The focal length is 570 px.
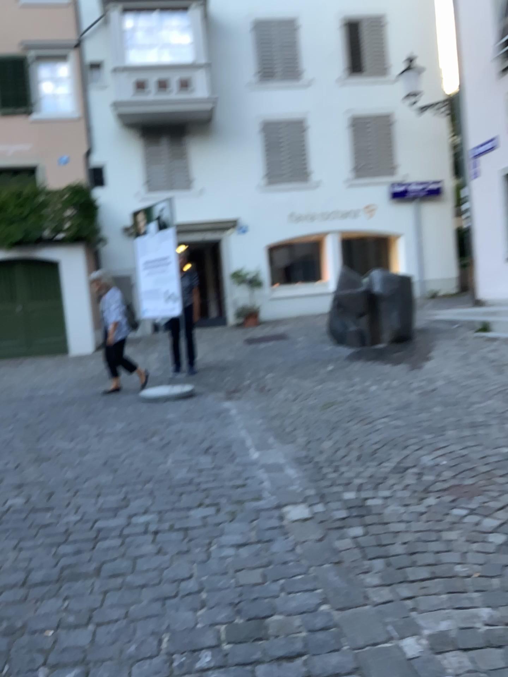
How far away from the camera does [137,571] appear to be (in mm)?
2492

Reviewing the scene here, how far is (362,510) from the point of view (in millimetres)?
2900

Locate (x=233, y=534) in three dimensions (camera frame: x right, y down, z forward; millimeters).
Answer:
(-98, 992, 2775)

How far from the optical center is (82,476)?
3.74 meters

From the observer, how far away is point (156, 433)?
459 cm

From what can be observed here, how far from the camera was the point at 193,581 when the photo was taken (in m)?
2.37

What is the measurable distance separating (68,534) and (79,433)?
190 cm

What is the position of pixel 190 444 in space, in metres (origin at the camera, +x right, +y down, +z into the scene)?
(-0.47, 0.85, 4.27)

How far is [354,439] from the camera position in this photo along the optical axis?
13.4 feet

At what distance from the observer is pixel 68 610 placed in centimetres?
224

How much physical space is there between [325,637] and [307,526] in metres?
0.84

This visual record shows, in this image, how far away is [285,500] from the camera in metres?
3.14

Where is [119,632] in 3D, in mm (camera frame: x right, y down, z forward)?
(-489, 1101, 2078)

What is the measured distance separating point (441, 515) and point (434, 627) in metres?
0.86

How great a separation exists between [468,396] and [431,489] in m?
1.94

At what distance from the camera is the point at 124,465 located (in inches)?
153
